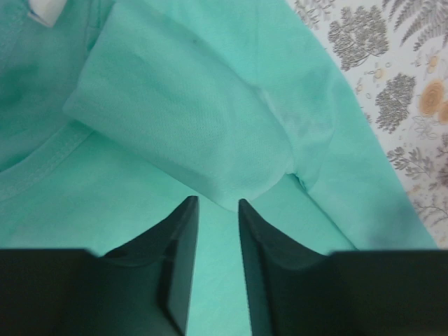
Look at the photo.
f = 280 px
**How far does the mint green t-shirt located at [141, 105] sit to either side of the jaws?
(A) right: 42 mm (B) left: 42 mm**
B

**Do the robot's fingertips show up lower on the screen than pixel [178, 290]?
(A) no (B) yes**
A

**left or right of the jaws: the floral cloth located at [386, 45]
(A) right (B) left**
A

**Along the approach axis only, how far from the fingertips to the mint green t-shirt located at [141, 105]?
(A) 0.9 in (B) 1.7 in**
B

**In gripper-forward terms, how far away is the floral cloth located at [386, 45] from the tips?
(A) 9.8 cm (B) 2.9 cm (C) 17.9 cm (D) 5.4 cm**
C

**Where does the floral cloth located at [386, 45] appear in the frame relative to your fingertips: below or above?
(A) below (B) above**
B

